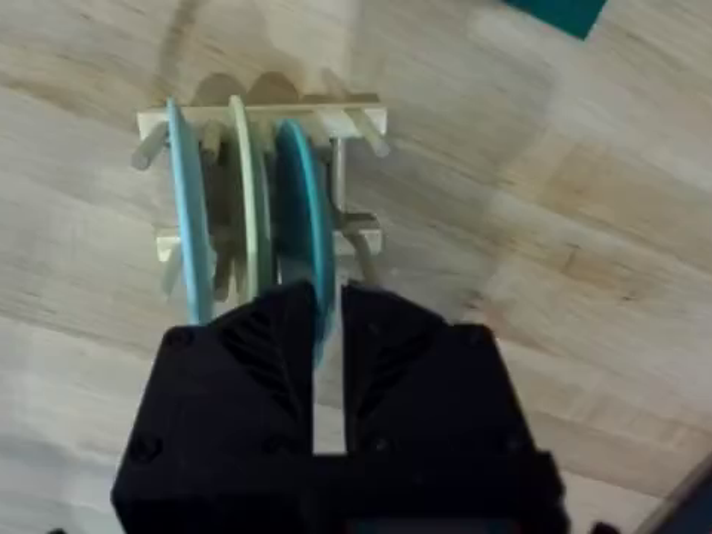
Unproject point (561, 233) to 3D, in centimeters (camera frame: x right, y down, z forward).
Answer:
(12.6, -2.1, 34.2)

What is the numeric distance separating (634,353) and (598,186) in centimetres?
13.5

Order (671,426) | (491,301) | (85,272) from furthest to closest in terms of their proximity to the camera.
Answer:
1. (671,426)
2. (491,301)
3. (85,272)

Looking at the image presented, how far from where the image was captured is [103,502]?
1.290 ft

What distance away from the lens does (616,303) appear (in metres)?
0.37

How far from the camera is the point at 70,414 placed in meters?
0.35

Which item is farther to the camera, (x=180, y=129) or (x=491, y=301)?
(x=491, y=301)

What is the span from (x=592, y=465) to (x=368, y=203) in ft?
0.95

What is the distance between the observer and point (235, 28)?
266 millimetres

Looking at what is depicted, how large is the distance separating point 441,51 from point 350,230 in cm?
10.6

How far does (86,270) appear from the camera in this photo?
31.2cm

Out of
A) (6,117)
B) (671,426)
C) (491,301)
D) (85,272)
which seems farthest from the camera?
(671,426)

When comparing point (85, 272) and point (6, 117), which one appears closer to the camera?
point (6, 117)

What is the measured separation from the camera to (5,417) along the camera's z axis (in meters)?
0.35

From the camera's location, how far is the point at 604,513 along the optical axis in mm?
466

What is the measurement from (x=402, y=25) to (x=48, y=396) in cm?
31.6

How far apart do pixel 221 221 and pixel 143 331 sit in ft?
0.36

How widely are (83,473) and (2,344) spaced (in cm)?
11.6

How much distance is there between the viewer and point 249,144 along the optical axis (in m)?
0.21

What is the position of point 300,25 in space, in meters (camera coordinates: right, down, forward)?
(-0.028, -0.121, 0.269)

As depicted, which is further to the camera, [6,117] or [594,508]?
[594,508]

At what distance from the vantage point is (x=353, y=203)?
316mm

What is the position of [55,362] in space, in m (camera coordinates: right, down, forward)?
(-0.192, 0.061, 0.336)
